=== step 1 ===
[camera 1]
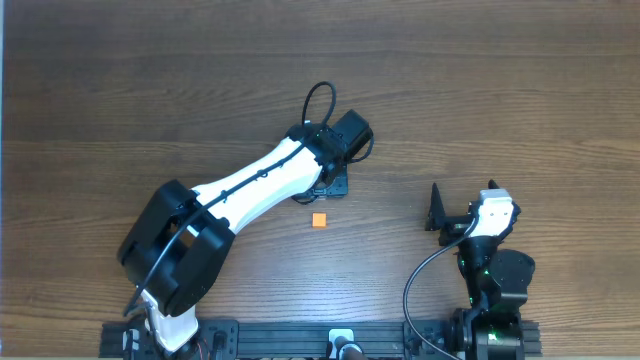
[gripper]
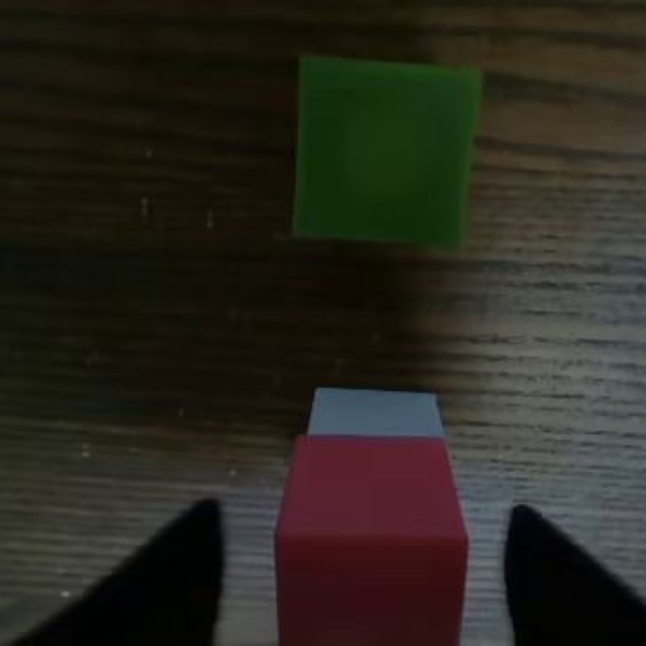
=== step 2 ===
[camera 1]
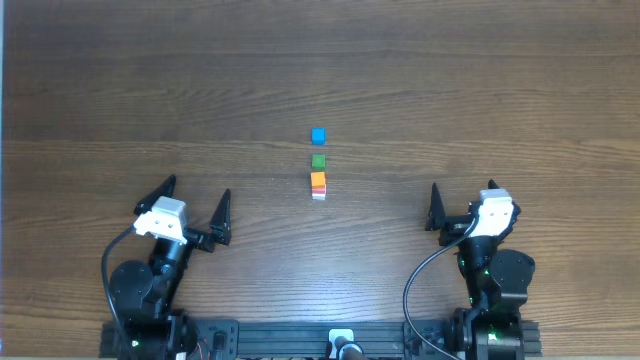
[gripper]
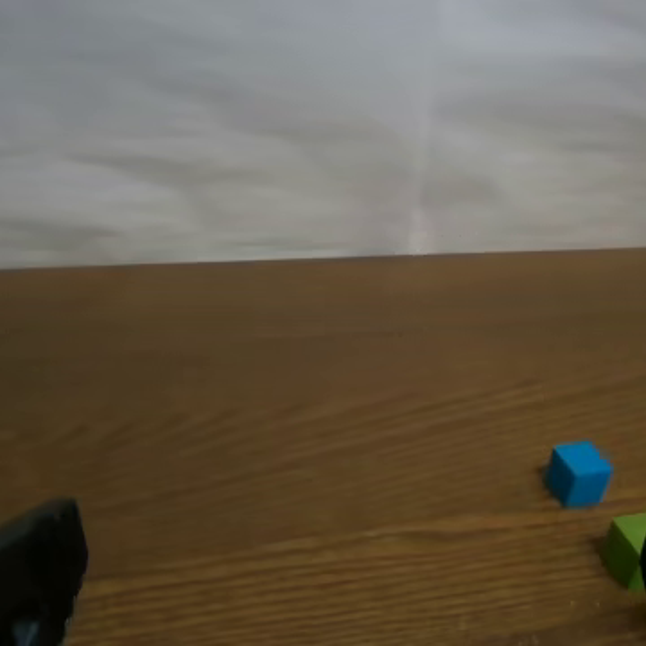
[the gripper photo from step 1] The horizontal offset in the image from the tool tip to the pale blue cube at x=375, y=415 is 2 mm to the right.
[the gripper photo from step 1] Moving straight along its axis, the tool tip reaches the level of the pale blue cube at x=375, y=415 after 24 mm.
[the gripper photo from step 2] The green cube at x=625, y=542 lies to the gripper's right.
